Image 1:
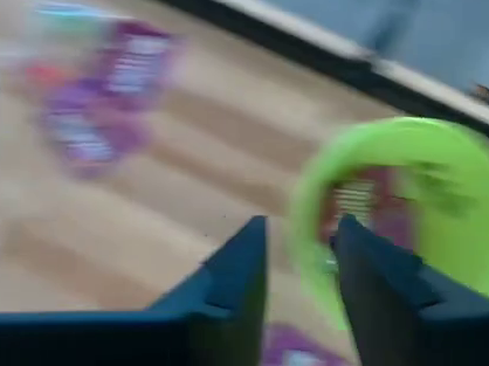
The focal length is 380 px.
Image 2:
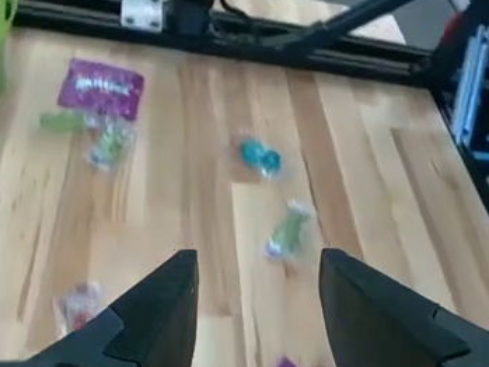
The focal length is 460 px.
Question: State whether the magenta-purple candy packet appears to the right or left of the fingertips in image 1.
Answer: left

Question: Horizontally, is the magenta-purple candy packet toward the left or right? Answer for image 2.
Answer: left

